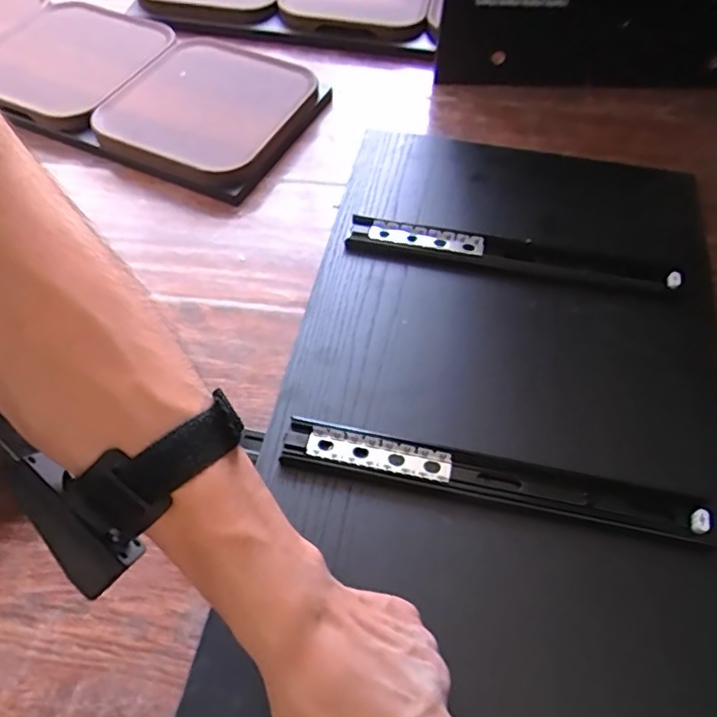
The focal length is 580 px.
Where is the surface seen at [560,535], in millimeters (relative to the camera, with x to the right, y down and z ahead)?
(132, 116, 383)

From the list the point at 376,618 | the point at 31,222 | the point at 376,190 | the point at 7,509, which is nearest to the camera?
the point at 31,222

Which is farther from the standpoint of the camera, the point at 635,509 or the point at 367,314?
the point at 367,314

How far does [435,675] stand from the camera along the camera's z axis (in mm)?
284

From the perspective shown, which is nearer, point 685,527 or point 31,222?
point 31,222

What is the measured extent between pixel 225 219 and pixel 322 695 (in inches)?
17.79

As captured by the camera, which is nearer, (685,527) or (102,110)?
(685,527)

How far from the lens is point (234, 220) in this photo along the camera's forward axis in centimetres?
58.1

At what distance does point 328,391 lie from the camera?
0.442 metres

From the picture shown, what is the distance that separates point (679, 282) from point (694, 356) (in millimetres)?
63

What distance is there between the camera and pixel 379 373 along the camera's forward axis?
455 mm

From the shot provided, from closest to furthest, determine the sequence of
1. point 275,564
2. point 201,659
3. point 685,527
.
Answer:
point 275,564, point 201,659, point 685,527

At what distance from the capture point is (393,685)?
266mm

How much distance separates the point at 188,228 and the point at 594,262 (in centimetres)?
38.0

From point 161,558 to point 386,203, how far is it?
367 millimetres

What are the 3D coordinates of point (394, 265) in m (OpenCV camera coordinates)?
(0.032, -0.082, 0.516)

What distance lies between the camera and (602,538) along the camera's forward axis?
381 millimetres

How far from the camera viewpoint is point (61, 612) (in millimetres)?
383

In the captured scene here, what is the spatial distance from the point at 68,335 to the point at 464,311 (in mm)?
330

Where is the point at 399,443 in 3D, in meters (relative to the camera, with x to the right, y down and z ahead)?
(0.029, 0.060, 0.411)

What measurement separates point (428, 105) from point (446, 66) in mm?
126

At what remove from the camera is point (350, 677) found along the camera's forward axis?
0.258 meters

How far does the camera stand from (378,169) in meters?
0.581
